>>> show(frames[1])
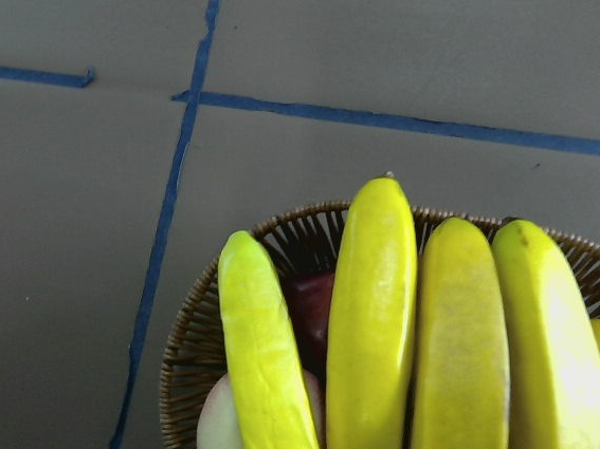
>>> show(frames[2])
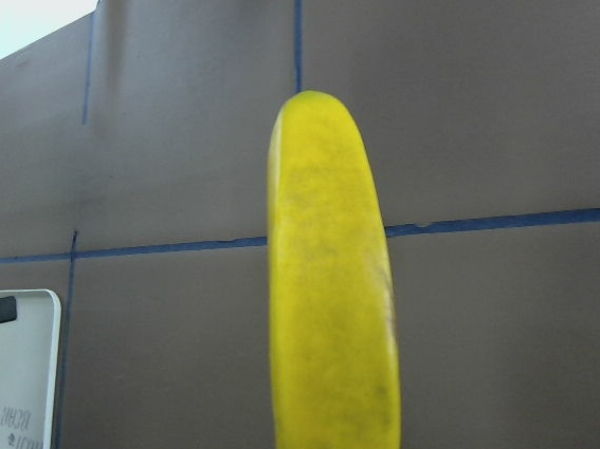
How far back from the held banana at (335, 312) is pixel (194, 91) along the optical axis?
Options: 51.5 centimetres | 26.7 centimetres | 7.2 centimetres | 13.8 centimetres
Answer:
51.5 centimetres
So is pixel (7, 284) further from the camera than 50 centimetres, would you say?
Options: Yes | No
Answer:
Yes
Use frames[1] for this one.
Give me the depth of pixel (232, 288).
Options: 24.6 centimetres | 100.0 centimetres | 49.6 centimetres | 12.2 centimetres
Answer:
24.6 centimetres
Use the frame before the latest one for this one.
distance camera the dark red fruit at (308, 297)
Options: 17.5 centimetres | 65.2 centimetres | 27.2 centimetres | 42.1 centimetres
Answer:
27.2 centimetres
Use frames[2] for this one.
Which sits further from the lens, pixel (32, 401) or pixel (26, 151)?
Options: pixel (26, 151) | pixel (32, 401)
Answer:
pixel (26, 151)
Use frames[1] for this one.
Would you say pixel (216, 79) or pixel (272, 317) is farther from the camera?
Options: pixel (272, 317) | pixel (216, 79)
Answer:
pixel (216, 79)
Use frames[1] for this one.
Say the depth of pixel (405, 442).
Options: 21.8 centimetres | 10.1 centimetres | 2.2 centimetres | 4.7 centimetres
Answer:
21.8 centimetres
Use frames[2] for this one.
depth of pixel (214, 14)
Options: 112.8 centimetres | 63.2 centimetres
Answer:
63.2 centimetres
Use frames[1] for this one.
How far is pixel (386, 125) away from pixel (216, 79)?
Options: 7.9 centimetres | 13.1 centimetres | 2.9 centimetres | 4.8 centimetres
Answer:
13.1 centimetres
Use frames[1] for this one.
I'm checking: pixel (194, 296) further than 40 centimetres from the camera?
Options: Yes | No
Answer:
No
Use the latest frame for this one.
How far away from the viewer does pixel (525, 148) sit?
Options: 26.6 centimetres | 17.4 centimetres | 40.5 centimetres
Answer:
40.5 centimetres
